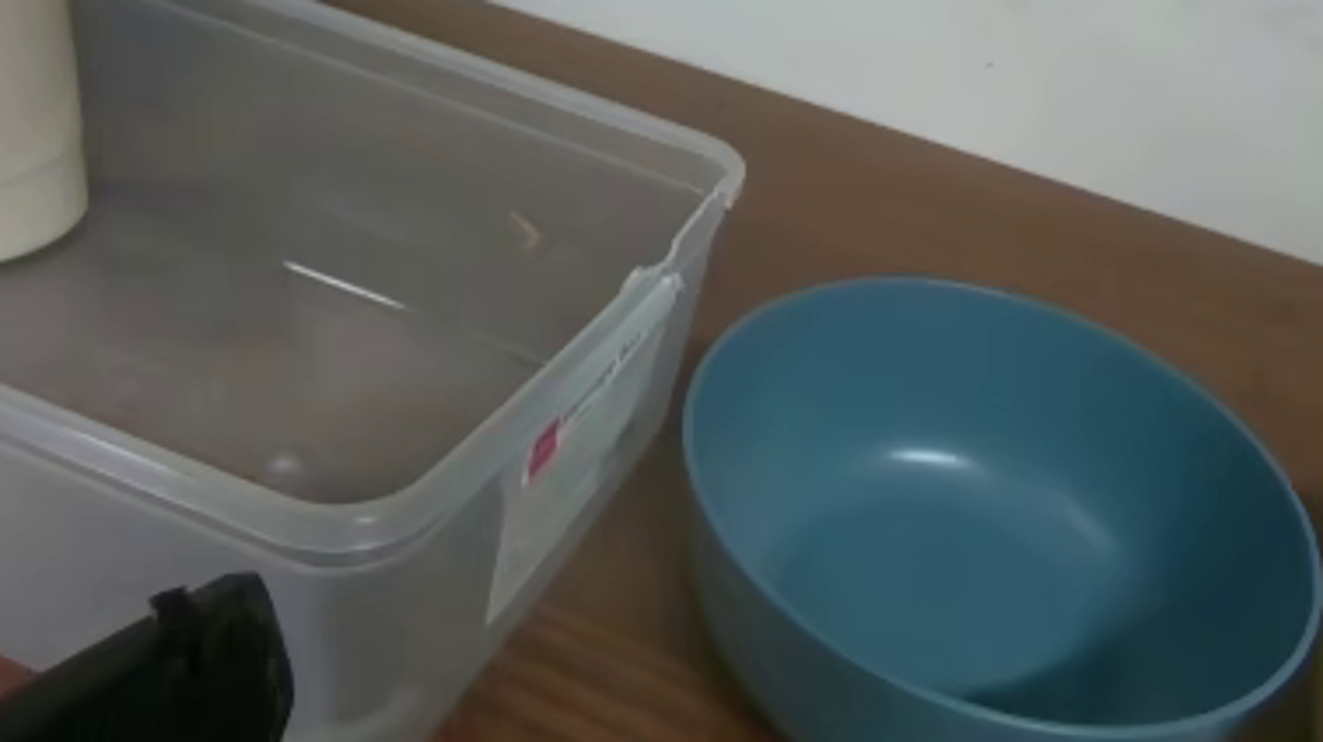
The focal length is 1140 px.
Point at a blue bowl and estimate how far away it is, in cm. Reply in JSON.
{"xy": [1009, 589], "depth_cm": 34.5}
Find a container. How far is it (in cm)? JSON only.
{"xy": [309, 383], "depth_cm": 36.0}
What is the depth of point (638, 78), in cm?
63.2
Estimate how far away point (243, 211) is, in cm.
39.9
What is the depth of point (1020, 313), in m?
0.368
